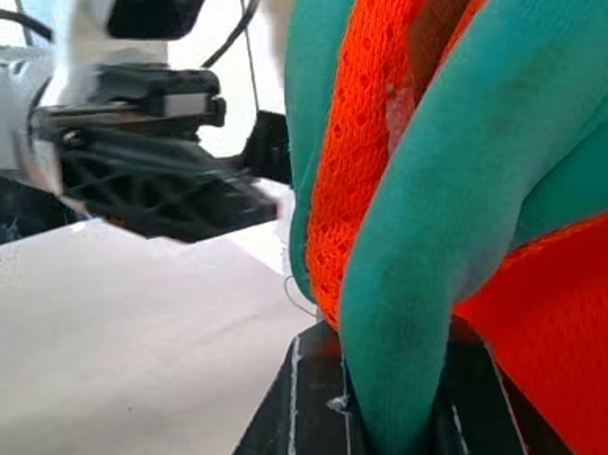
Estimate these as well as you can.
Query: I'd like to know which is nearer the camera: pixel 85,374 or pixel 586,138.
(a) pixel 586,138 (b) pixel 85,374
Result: a
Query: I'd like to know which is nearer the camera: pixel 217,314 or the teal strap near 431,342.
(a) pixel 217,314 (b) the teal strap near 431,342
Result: b
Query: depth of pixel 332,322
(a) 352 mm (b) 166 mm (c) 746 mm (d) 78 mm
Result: d
